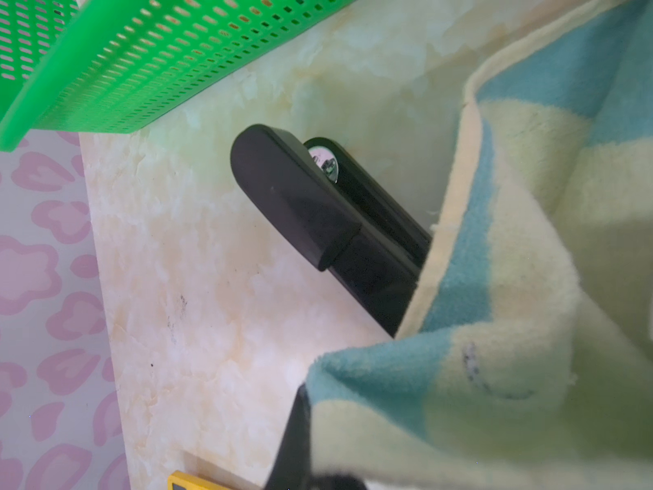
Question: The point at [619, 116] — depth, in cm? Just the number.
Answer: 9.0

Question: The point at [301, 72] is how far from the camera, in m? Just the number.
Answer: 0.169

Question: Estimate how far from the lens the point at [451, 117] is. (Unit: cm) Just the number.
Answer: 13.1

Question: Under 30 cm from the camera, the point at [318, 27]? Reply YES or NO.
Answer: YES

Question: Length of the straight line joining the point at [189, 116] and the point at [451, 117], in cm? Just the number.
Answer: 20.2

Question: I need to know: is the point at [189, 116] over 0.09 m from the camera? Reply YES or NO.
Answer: YES

